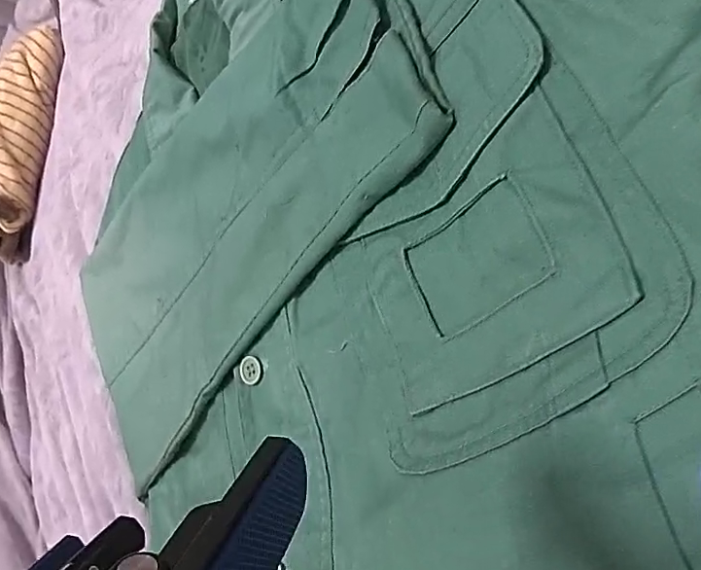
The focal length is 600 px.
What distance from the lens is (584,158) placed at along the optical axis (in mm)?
175

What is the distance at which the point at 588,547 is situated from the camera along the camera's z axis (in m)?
0.140

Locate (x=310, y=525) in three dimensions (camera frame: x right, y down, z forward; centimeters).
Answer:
(-2.1, 10.4, 24.9)

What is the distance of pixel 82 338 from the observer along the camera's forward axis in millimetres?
619

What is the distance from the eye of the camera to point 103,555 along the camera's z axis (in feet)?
0.789

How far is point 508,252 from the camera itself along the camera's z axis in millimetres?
195

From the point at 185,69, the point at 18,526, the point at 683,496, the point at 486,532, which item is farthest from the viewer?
the point at 18,526

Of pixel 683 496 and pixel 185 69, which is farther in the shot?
pixel 185 69

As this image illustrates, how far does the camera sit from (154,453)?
0.409 m

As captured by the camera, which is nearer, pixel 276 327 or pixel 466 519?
pixel 466 519

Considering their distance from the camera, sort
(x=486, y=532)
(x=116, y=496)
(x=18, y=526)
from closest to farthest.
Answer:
(x=486, y=532)
(x=116, y=496)
(x=18, y=526)

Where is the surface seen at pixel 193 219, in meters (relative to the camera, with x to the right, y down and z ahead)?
(-0.103, -0.042, 0.380)

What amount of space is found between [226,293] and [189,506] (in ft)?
0.471

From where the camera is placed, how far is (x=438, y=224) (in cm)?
22.2

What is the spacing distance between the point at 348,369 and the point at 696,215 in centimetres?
15.5

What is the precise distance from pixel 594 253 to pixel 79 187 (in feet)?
1.953

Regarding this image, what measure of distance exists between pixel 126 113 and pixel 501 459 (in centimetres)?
45.9

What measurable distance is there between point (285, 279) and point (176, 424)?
0.156 m

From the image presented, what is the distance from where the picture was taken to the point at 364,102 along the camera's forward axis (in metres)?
0.259

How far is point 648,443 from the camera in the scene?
0.449ft

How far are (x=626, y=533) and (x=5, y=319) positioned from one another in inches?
44.00

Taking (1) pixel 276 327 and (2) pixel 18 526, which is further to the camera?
(2) pixel 18 526

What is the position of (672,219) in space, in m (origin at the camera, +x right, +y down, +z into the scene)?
(0.088, -0.019, 0.147)
